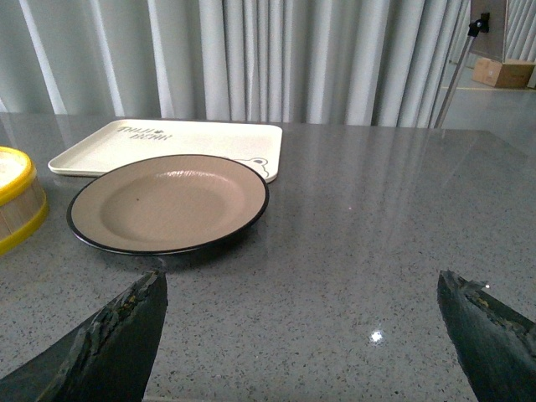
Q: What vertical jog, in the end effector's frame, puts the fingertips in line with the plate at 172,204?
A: 14.0 cm down.
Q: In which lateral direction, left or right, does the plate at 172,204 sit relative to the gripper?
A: Left.
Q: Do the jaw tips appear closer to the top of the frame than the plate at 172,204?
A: No.
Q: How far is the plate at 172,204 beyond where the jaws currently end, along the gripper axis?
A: Roughly 28.7 cm.
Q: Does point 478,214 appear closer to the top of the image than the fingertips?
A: Yes.
